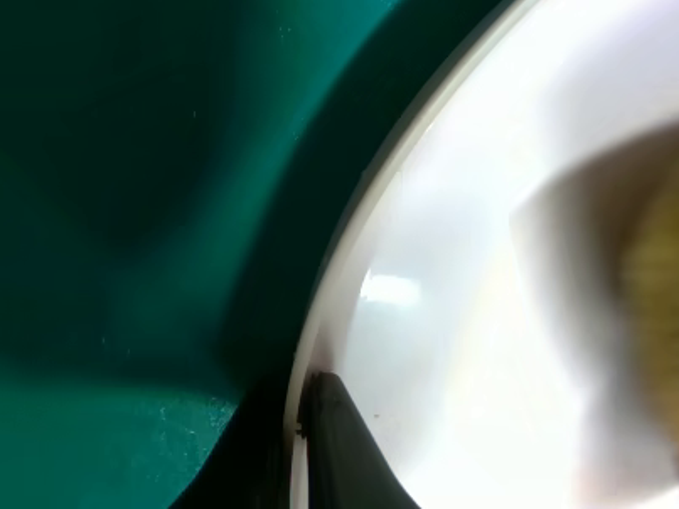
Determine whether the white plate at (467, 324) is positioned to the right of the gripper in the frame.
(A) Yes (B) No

(A) Yes

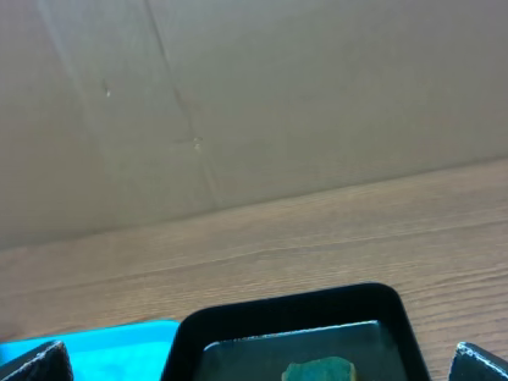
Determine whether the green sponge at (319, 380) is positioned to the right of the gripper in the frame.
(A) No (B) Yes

(B) Yes

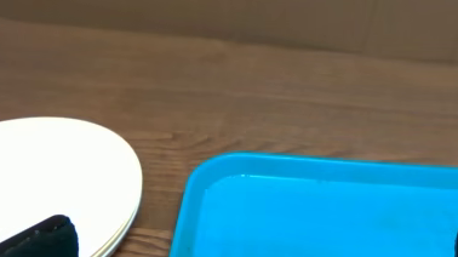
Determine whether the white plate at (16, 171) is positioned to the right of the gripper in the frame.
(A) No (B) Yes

(A) No

